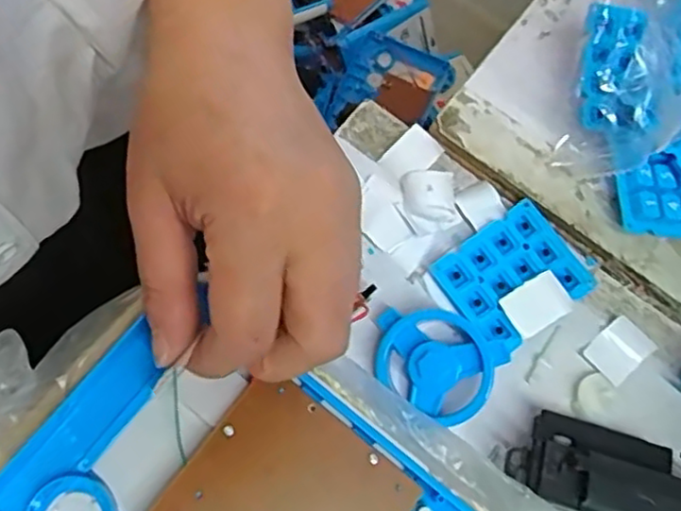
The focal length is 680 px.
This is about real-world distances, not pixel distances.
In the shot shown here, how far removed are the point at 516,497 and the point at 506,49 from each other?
217mm

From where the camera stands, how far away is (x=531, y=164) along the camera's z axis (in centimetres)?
33.0

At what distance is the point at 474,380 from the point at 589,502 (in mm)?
59

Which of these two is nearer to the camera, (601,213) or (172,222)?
(172,222)

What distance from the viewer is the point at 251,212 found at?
205mm

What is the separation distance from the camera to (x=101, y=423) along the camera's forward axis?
0.848ft

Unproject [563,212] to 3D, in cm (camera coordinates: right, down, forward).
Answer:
(10.2, -2.0, 32.2)

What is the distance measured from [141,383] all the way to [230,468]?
0.048 m

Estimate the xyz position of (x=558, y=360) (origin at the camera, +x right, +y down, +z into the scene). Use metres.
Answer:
(0.097, 0.046, 0.314)

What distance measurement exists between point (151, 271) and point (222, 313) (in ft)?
0.118

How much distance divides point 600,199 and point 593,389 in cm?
8.8

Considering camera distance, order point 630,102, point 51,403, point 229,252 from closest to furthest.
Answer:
point 229,252
point 51,403
point 630,102

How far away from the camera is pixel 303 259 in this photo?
0.218 meters

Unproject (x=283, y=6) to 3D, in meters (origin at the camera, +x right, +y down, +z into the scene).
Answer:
(-0.023, -0.098, 0.262)

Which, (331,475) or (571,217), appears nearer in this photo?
(331,475)

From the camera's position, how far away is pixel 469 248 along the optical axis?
0.318 meters

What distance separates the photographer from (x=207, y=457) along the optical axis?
25.0cm

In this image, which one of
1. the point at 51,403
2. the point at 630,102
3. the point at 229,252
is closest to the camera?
the point at 229,252

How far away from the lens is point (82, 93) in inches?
10.74

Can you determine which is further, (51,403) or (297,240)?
(51,403)

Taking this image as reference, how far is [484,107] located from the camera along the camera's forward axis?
33.4 cm

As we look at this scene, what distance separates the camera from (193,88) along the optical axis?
222mm

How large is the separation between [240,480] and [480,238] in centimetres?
15.2
